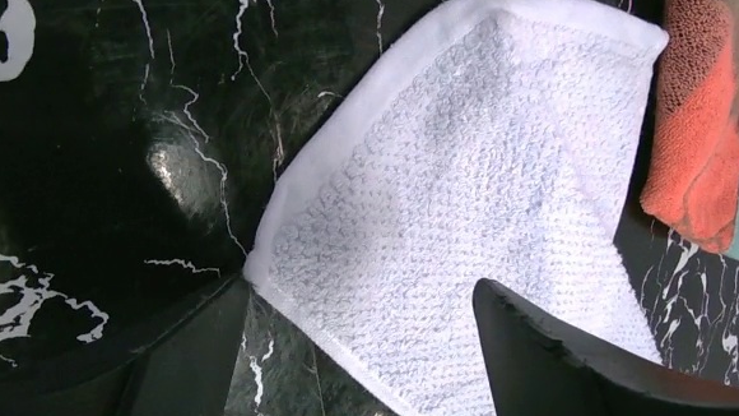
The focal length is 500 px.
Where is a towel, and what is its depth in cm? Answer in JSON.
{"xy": [477, 158], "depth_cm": 18.3}
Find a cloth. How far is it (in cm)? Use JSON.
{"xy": [714, 66], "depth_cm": 21.9}
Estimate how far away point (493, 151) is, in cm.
18.6
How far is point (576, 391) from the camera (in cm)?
7.5
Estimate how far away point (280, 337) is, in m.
0.164
